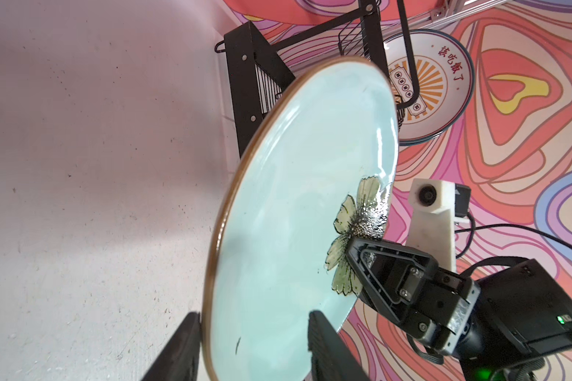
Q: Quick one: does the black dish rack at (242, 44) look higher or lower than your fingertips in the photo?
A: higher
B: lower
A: A
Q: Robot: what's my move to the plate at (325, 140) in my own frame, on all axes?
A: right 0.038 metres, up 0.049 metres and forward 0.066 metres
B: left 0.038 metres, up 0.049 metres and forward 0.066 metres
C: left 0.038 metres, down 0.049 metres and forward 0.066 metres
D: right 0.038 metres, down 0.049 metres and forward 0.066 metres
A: A
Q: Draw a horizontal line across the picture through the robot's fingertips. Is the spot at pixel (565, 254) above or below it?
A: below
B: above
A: B
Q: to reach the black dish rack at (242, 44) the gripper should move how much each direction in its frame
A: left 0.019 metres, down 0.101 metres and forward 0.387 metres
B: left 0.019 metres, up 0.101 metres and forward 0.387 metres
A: B
